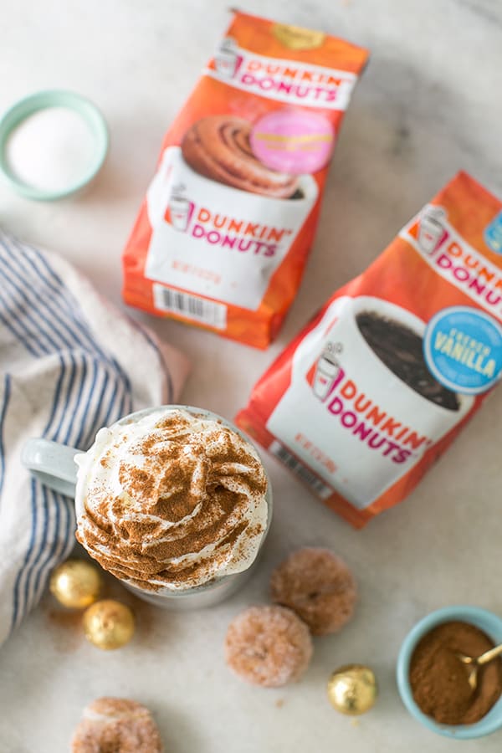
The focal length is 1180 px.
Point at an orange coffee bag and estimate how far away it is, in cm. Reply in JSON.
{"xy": [243, 181], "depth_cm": 73.0}
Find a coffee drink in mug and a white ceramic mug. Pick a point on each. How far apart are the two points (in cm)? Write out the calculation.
Coffee drink in mug: pixel (168, 503), depth ≈ 59.1 cm
White ceramic mug: pixel (64, 483), depth ≈ 66.7 cm
Gap in the image plane ≈ 6.4 cm
Depth gap = 66.7 − 59.1 = 7.6 cm
Distance = √(gap in the image plane² + depth gap²) = √(6.4² + 7.6²) = 9.9 cm
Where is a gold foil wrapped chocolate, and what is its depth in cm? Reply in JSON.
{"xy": [109, 624], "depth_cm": 70.6}
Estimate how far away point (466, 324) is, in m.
0.703
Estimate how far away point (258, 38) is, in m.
0.759
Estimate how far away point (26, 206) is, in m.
0.799
